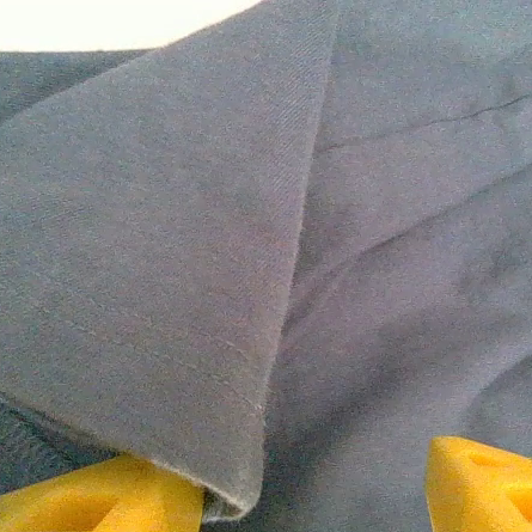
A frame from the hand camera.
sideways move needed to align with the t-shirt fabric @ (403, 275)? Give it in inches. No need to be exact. 1 right
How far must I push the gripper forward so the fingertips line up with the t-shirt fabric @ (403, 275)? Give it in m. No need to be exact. 0.07
